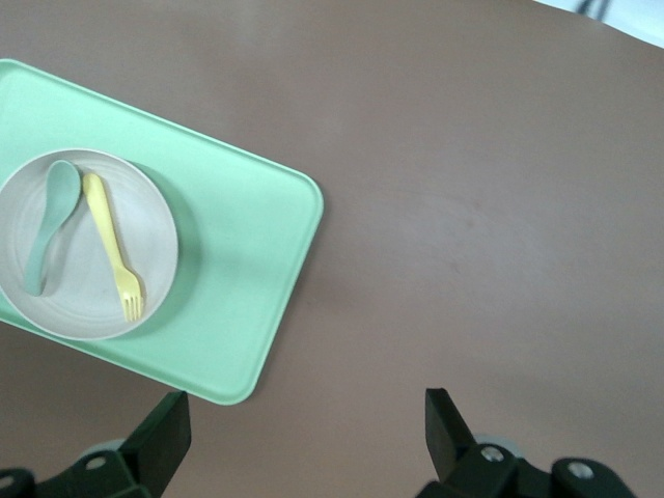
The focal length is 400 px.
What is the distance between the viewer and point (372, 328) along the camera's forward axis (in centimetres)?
43.6

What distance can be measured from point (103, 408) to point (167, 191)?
25.6 centimetres

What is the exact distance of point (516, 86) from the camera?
0.411 meters

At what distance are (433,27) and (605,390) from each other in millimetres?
431

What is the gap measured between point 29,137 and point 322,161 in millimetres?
313

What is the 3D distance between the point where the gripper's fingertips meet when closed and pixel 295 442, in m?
0.326

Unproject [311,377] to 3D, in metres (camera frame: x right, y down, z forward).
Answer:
(-0.025, 0.139, 0.442)

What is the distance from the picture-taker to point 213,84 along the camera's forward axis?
416mm

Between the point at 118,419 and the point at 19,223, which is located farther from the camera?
the point at 118,419

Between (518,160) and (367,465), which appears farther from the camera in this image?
(367,465)

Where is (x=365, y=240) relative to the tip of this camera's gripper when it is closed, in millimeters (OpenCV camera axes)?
(44, -71, 264)

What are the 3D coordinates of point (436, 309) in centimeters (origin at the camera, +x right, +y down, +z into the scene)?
(11.0, 6.4, 43.3)

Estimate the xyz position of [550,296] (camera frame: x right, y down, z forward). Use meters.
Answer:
(0.232, 0.049, 0.429)

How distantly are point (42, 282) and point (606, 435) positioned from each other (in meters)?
0.636

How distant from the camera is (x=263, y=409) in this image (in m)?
0.445

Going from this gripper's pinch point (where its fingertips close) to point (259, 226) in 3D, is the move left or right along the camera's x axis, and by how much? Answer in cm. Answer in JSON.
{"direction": "left", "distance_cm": 6.8}

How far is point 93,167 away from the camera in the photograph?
0.418 metres

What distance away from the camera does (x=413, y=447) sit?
1.464 ft

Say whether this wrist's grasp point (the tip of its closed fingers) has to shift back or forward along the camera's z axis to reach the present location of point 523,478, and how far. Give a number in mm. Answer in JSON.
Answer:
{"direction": "back", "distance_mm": 65}

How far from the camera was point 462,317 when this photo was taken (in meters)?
0.433

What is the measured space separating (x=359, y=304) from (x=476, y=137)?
0.703 ft

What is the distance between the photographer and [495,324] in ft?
1.420

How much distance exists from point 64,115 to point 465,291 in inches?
18.30

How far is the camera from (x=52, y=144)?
1.389ft
